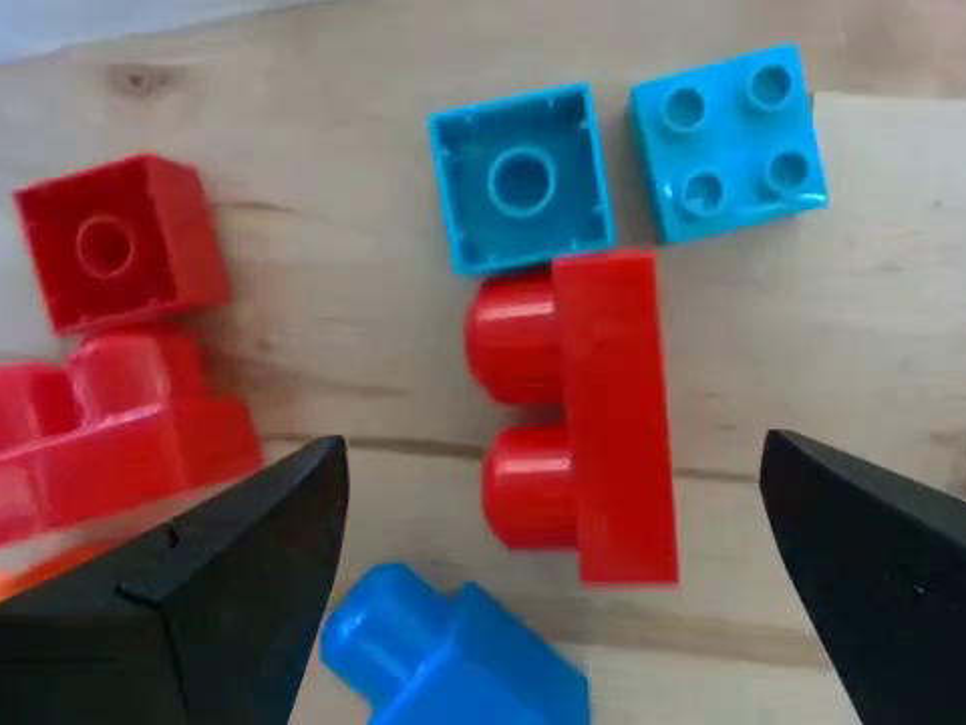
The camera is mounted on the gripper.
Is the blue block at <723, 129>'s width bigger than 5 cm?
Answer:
No
